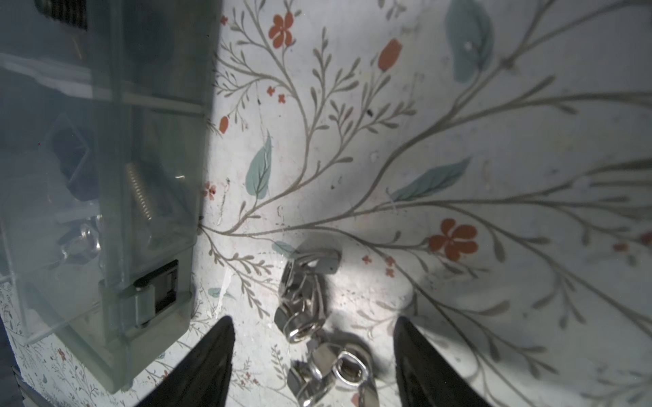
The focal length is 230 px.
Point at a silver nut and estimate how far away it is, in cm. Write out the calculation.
Position in the image: (351, 369)
Edge pixels: (343, 382), (366, 351)
Span in pixels = √((366 − 343)² + (382 − 351)²) = 39 px
Actual span ≈ 1.9 cm
Distance from the camera = focal length × actual span ÷ span in pixels = 230 × 1.9 ÷ 39 = 11.2 cm
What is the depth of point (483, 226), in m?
0.082
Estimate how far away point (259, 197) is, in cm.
12.1
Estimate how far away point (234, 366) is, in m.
0.158
